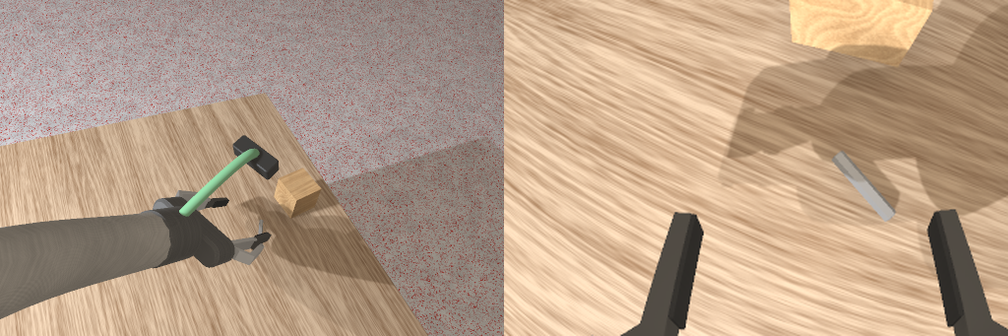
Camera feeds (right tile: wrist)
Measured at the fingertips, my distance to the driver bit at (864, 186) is 0.03 metres.
